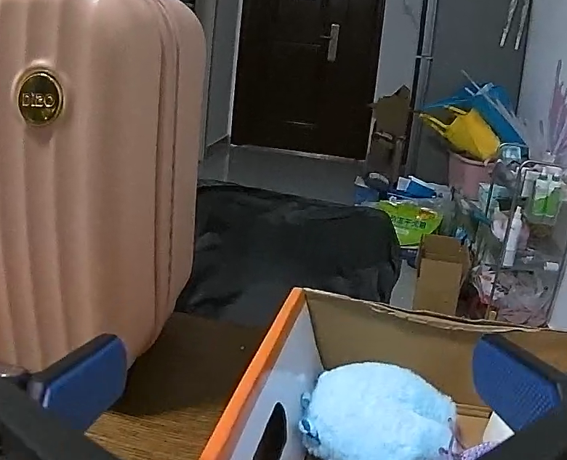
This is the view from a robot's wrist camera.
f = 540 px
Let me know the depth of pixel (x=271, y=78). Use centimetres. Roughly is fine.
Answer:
451
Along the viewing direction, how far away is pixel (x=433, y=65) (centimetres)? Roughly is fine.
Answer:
262
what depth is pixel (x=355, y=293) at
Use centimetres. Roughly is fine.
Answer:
106
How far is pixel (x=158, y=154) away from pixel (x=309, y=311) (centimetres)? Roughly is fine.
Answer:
13
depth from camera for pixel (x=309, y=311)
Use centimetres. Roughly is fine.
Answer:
32
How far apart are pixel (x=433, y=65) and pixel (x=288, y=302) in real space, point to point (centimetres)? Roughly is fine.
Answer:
260
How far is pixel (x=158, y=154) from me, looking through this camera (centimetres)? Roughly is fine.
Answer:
28
